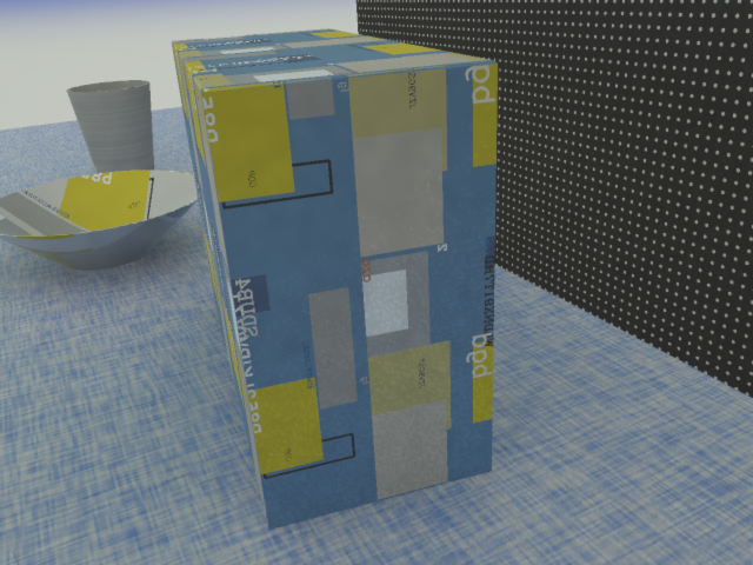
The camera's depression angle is 24°.
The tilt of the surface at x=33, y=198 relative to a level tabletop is 42°.
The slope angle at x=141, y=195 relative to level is 42°.
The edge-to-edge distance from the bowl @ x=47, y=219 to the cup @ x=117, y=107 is 0.134 metres.
